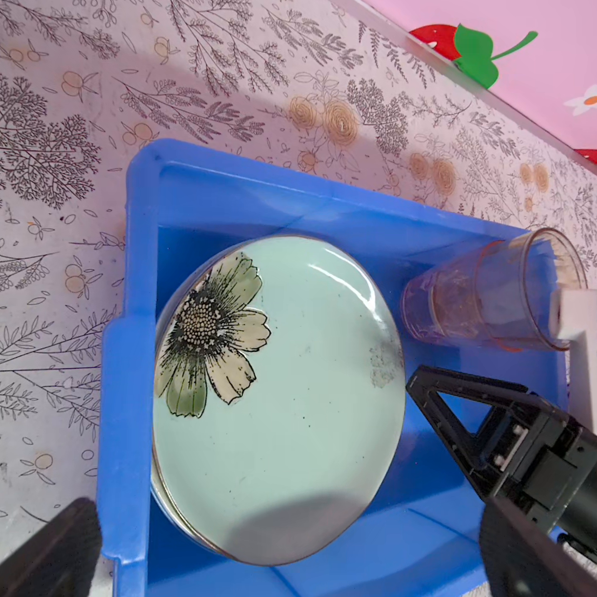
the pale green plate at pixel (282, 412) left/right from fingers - 5 millimetres left.
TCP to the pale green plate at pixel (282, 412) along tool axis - 154 millimetres.
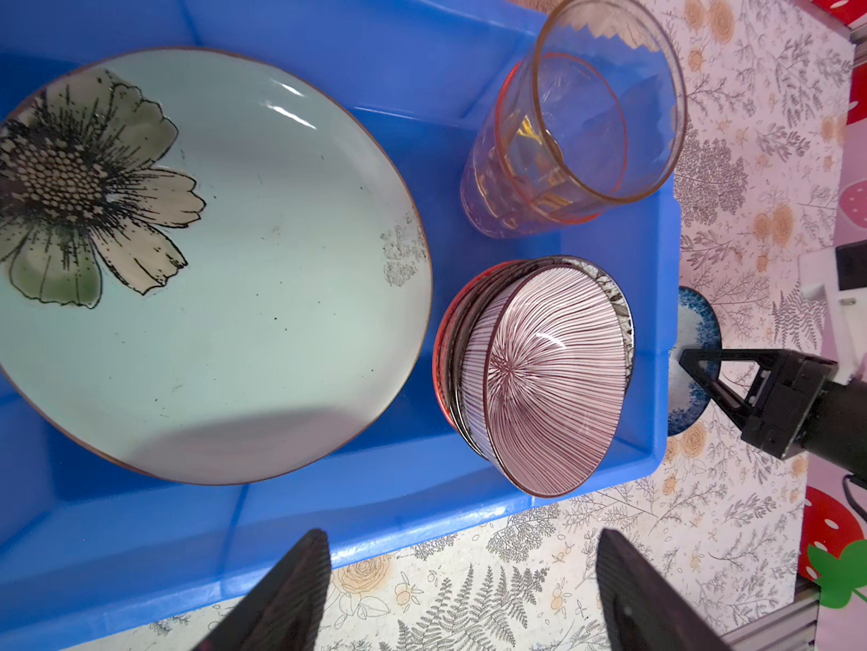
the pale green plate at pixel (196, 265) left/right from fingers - 138 millimetres left.
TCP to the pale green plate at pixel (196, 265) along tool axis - 126 millimetres.
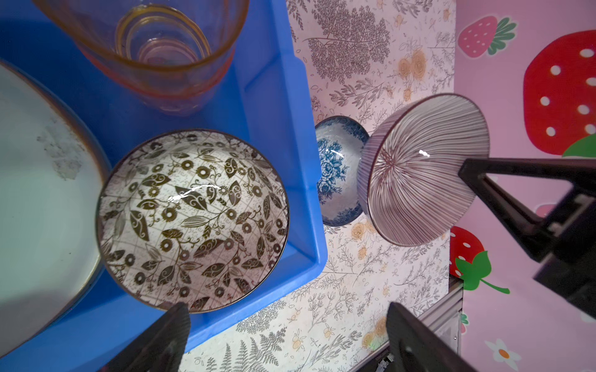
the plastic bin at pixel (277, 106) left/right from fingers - 8 millimetres left.
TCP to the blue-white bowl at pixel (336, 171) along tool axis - 210 millimetres.
